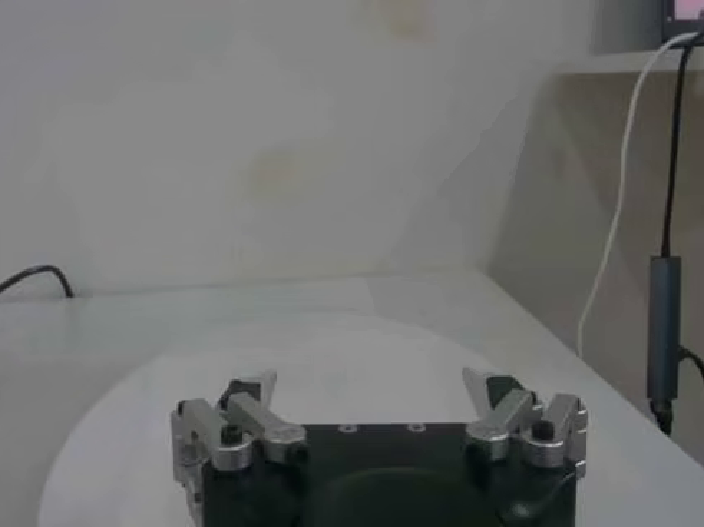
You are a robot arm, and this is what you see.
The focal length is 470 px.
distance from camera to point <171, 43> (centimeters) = 51.1
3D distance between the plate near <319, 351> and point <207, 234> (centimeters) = 24.0
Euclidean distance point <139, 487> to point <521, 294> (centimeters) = 56.0
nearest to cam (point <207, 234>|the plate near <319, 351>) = plate near <319, 351>
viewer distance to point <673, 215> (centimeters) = 68.2
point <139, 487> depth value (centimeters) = 28.7
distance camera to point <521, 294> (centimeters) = 68.9
